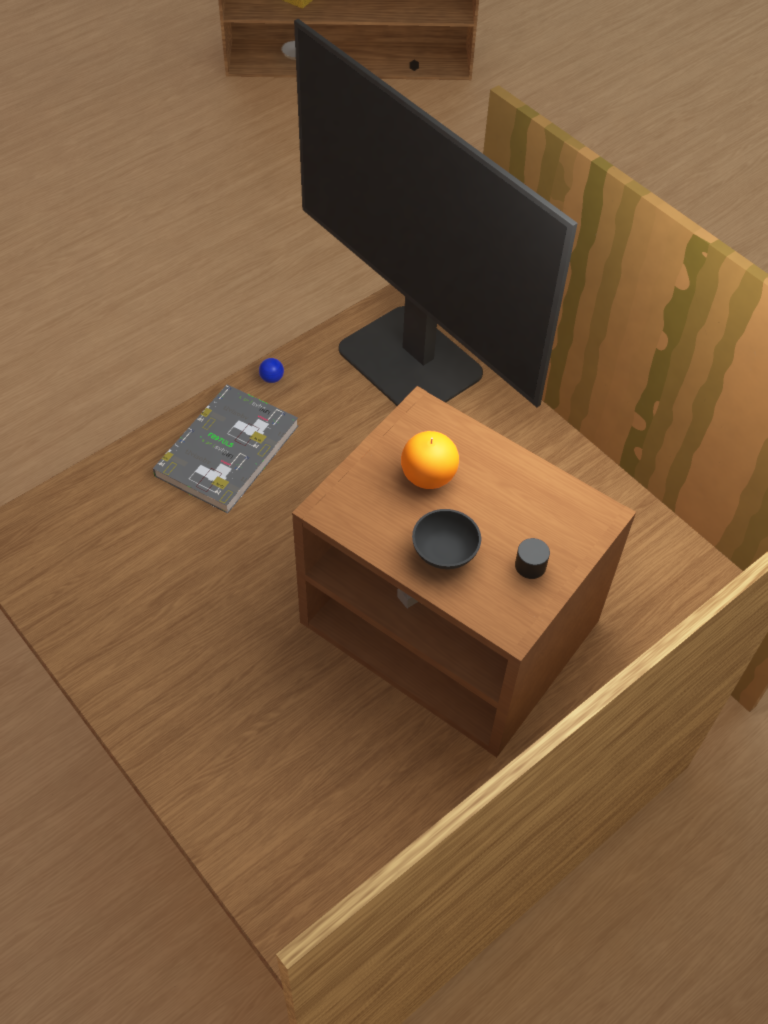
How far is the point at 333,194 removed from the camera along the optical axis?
192.9cm

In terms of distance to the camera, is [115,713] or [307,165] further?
[307,165]

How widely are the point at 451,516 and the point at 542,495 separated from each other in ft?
0.441

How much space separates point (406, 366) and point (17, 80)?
7.093ft

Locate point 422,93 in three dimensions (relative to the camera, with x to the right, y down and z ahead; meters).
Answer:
(0.116, -1.265, 3.531)

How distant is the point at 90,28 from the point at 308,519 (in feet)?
9.185

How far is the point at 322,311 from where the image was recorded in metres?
2.993

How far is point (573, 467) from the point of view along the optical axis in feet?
6.274

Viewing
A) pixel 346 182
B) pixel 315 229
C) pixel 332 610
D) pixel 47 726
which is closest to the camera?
pixel 332 610

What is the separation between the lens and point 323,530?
148.8 centimetres

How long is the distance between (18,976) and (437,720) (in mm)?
968

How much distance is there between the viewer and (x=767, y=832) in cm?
222.4

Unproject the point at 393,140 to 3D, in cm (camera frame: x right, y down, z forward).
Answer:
(1.4, -54.4, 171.1)

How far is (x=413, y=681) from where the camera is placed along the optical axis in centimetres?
166.3

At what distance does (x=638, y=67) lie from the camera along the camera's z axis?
3.633 meters

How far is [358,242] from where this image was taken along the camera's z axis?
194.9 cm

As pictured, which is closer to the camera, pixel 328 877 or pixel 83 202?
pixel 328 877

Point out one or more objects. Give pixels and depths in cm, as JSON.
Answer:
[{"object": "book", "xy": [226, 448], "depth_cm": 189.1}, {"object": "bowl", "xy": [446, 538], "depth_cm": 148.0}]
